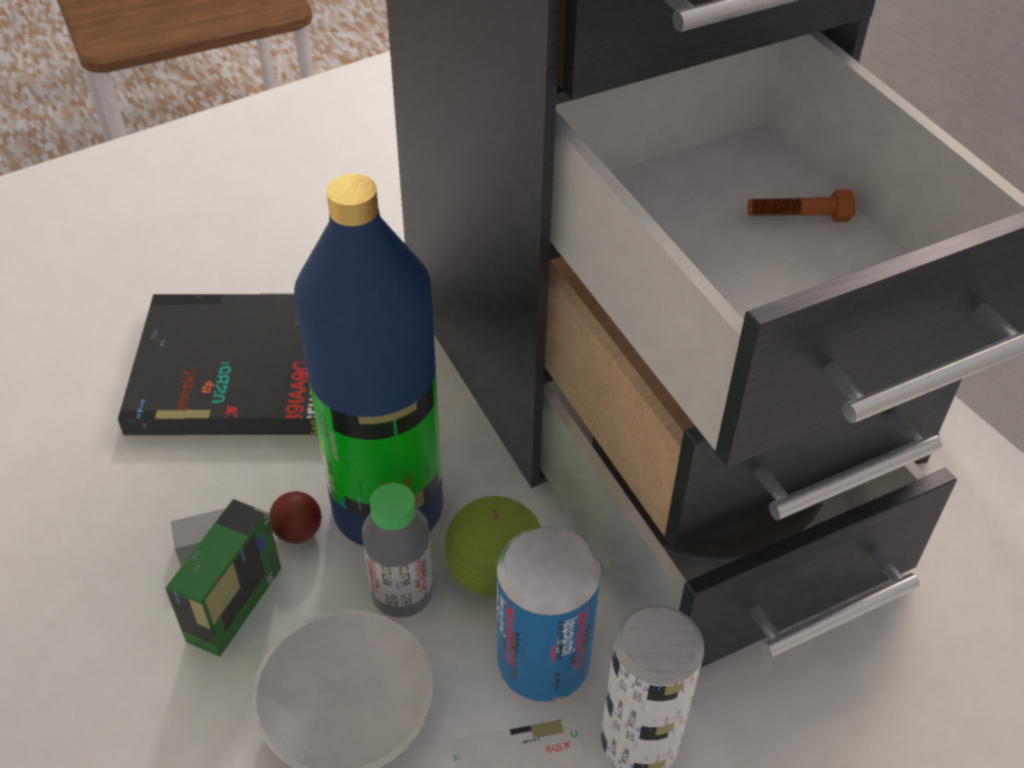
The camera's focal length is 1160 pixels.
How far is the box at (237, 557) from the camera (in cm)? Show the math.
Actual size ≈ 10.3 cm
Endpoints: (183, 635), (267, 514)
Size in the image = √((267 − 183)² + (635 − 514)²) = 147 px
Depth = focal length × actual size / size in the image = 1160 × 10.3 / 147 = 81.3 cm
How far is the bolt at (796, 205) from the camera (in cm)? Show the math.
Actual size ≈ 7.0 cm
Endpoints: (747, 205), (855, 205)
Size in the image = 855 − 747 = 108 px
Depth = focal length × actual size / size in the image = 1160 × 7.0 / 108 = 75.2 cm
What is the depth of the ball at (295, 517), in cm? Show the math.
Actual size ≈ 3.9 cm
Endpoints: (289, 492), (302, 542)
Size in the image = √((302 − 289)² + (542 − 492)²) = 52 px
Depth = focal length × actual size / size in the image = 1160 × 3.9 / 52 = 87.0 cm
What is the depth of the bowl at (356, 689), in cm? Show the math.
Actual size ≈ 12.0 cm
Endpoints: (253, 689), (432, 689)
Size in the image = 432 − 253 = 179 px
Depth = focal length × actual size / size in the image = 1160 × 12.0 / 179 = 77.8 cm
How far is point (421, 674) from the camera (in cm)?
79.6
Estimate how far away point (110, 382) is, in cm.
100.5
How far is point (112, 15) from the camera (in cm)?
220.0
